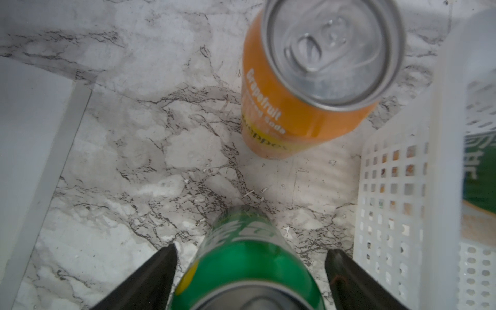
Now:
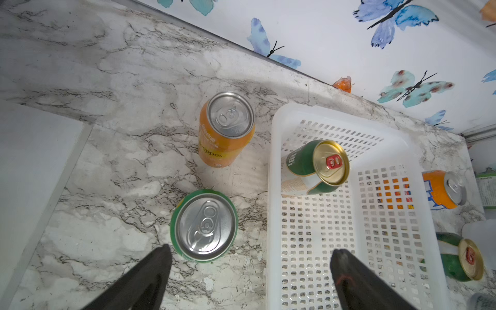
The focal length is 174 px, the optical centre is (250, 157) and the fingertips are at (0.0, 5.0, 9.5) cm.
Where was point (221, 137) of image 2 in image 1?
[298, 104]
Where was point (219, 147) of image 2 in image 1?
[288, 133]
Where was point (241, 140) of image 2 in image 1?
[347, 118]
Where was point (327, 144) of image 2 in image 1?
out of view
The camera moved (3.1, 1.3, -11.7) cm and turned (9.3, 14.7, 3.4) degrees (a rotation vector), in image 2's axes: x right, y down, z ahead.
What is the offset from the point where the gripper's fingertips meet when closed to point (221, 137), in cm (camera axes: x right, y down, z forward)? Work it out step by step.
In image 1: (298, 104)
Lens distortion: small
Without the rotation = (298, 104) rotated by (-9.3, -14.7, -3.4) degrees = (249, 134)
Disparity in x = 249 - 221 = 28 px
Pixels from centre = 249 - 250 = -1 px
Depth = (focal length * move right - pixels from centre * move ahead) / disparity = (174 * 3.1 - (-1) * (-11.7)) / 28 = (539.4 - 11.7) / 28 = 527.7 / 28 = 18.8 cm
Right of the camera = (x - centre x) * depth / focal length = (221 - 250) * 18.8 / 174 = -3.1 cm
Down from the camera = (y - centre y) * depth / focal length = (137 - 157) * 18.8 / 174 = -2.2 cm
Offset = (right, down, depth) - fingertips = (-3.1, -2.2, 18.8) - (0.0, 5.0, 9.5) = (-3.1, -7.2, 9.3) cm
Between the fingers? no
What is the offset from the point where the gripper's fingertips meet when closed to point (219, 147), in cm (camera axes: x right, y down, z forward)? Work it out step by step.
In image 1: (288, 133)
Lens distortion: small
Without the rotation = (288, 133) rotated by (-9.3, -14.7, -3.4) degrees = (242, 161)
Disparity in x = 242 - 219 = 23 px
Pixels from centre = 242 - 250 = -8 px
Depth = (focal length * move right - pixels from centre * move ahead) / disparity = (174 * 3.1 - (-8) * (-11.7)) / 23 = (539.4 - 93.6) / 23 = 445.8 / 23 = 19.4 cm
Right of the camera = (x - centre x) * depth / focal length = (219 - 250) * 19.4 / 174 = -3.5 cm
Down from the camera = (y - centre y) * depth / focal length = (147 - 157) * 19.4 / 174 = -1.1 cm
Offset = (right, down, depth) - fingertips = (-3.5, -1.1, 19.4) - (0.0, 5.0, 9.5) = (-3.5, -6.1, 9.9) cm
Between the fingers? no
